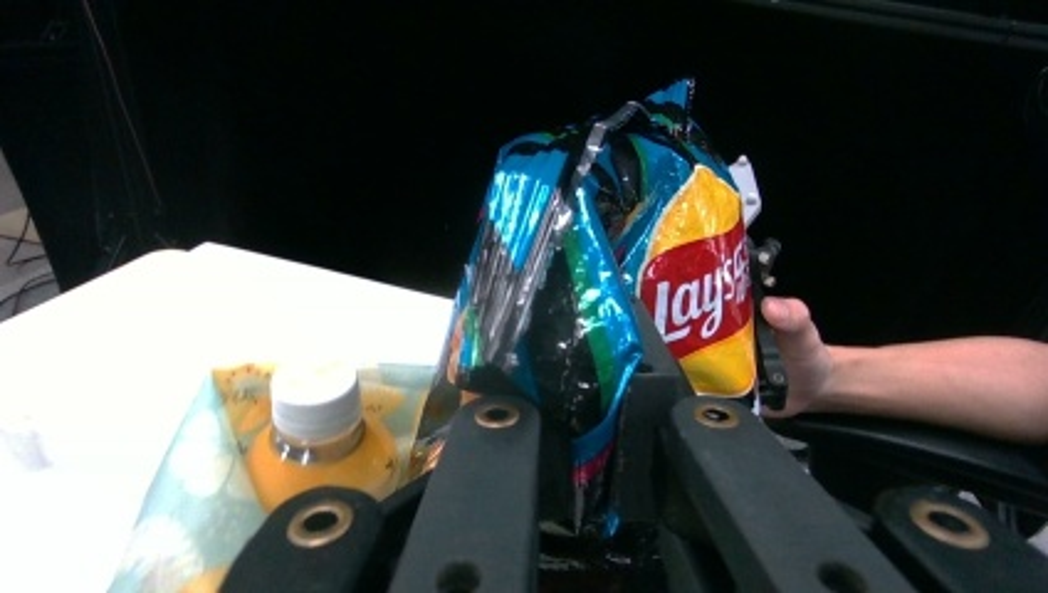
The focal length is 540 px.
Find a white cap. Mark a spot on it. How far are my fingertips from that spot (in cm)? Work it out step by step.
Where the fingertips would meet: at (570, 332), depth ≈ 11.4 cm
White cap: at (315, 389), depth ≈ 18.8 cm
Ahead = object depth − fingertip depth = 18.8 − 11.4 = 7.4 cm
Right of the fingertips ≈ -8.3 cm
Down from the fingertips ≈ 2.5 cm
Total distance = √(ahead² + right² + down²) = √(7.4² + (-8.3)² + 2.5²) = 11.4 cm
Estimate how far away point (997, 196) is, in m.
1.043
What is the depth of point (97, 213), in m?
1.268
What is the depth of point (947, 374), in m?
0.382
